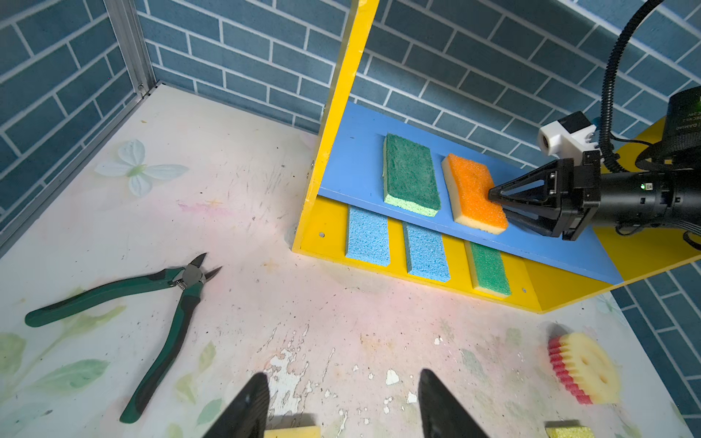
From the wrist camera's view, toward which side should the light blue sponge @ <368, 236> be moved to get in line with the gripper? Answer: left
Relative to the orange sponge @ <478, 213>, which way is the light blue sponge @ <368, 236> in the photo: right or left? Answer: left
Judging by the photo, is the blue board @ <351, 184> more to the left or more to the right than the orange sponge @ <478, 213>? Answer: left
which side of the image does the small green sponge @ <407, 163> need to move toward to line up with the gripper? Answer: left
